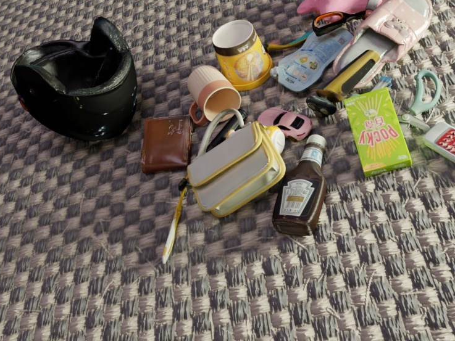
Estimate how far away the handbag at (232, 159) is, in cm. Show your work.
Edges: (260, 123), (213, 215)
Actual span ~ 18.6 cm
Span in pixels = sqrt((260 - 213)**2 + (215 - 123)**2) = 103 px
Focal length ~ 570 px
Depth = focal length * actual span / span in pixels = 570 * 18.6 / 103 = 102.9 cm
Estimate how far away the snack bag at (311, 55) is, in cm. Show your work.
Edges: (283, 87), (344, 26)
Actual span ~ 18.4 cm
Span in pixels = sqrt((344 - 283)**2 + (87 - 26)**2) = 86 px
Depth = focal length * actual span / span in pixels = 570 * 18.4 / 86 = 122.0 cm
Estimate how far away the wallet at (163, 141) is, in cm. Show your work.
Edges: (166, 116), (166, 171)
Actual span ~ 11.1 cm
Span in pixels = 171 - 116 = 55 px
Depth = focal length * actual span / span in pixels = 570 * 11.1 / 55 = 115.0 cm
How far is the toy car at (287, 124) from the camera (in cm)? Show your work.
Edges: (264, 110), (309, 135)
Actual span ~ 10.0 cm
Span in pixels = sqrt((309 - 264)**2 + (135 - 110)**2) = 51 px
Depth = focal length * actual span / span in pixels = 570 * 10.0 / 51 = 111.8 cm
